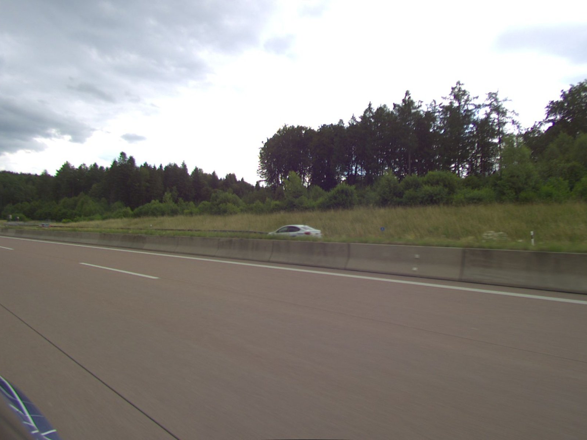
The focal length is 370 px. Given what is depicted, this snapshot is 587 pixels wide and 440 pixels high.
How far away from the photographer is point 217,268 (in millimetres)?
12481

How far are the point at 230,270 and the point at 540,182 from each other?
3484cm

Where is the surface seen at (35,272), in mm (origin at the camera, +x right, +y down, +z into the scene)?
(-8326, 1636, 12207)

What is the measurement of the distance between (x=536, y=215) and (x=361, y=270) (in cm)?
2592

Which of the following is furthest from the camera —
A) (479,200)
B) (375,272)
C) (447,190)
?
(447,190)

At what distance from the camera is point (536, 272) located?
786 centimetres

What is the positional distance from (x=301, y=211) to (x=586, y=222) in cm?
3278

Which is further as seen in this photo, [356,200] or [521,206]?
[356,200]

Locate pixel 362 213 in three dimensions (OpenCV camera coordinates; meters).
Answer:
(8.06, -0.68, 42.52)

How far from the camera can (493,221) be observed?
30660 millimetres

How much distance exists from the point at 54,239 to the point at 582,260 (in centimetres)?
3688

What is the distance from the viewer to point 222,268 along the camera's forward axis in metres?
12.4

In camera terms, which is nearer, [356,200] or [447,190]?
[447,190]

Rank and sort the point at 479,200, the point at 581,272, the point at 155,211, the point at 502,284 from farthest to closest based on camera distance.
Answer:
the point at 155,211
the point at 479,200
the point at 502,284
the point at 581,272

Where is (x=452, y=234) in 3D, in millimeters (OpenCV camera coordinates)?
(13411, 1170, 30201)

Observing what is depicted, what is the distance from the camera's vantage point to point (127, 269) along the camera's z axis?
12.4 meters

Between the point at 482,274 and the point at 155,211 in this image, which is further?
the point at 155,211

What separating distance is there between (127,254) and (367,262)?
530 inches

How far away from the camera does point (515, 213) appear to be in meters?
31.0

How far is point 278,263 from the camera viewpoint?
43.7ft

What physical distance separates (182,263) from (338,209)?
34315 mm

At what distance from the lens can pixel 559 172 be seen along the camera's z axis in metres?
43.3

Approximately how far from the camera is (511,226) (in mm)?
28533
